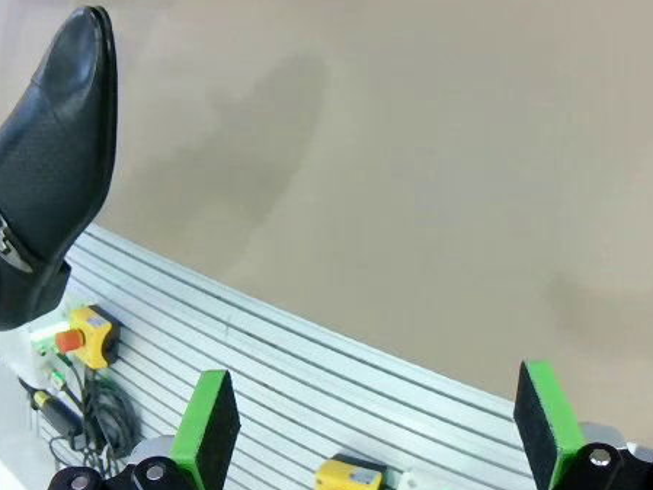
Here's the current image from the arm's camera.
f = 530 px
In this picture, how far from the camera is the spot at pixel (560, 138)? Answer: approximately 368 millimeters
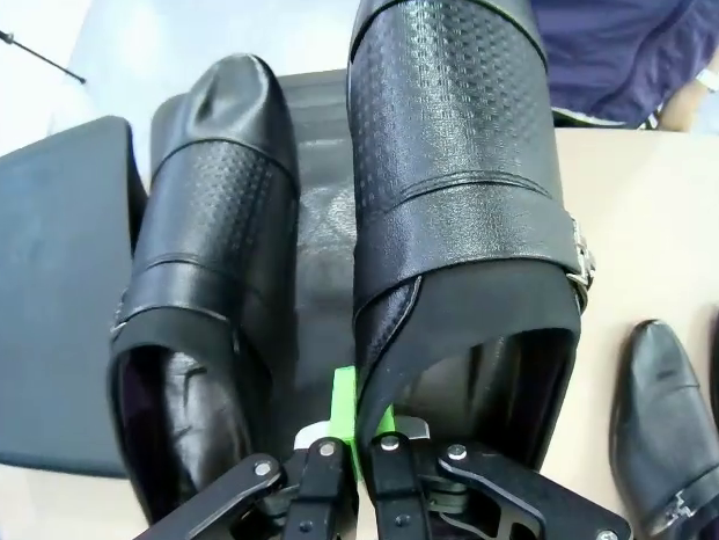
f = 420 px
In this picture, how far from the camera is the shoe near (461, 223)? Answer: approximately 96 millimeters
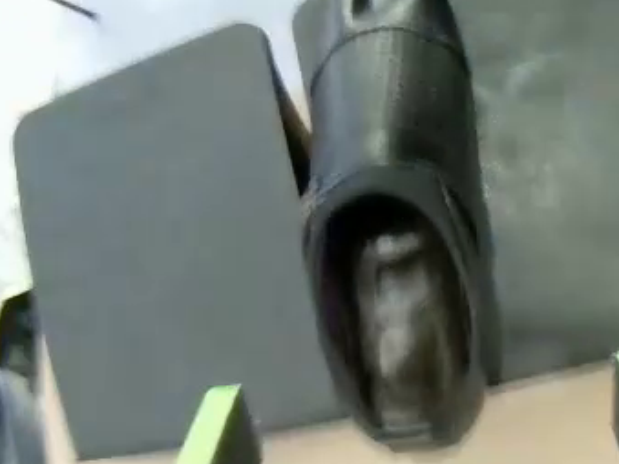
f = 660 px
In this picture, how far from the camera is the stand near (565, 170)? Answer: approximately 331 millimeters
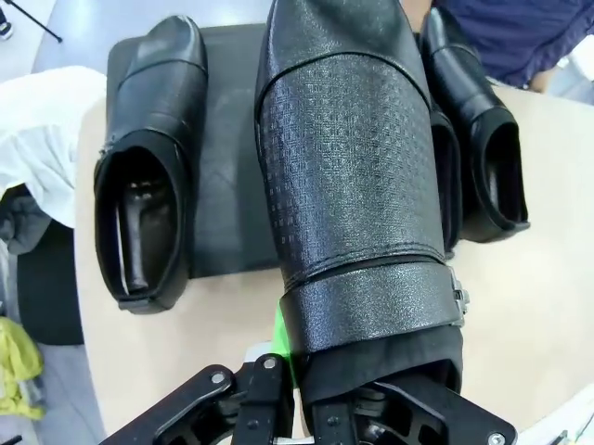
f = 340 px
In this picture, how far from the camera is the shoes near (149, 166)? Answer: approximately 243 millimeters
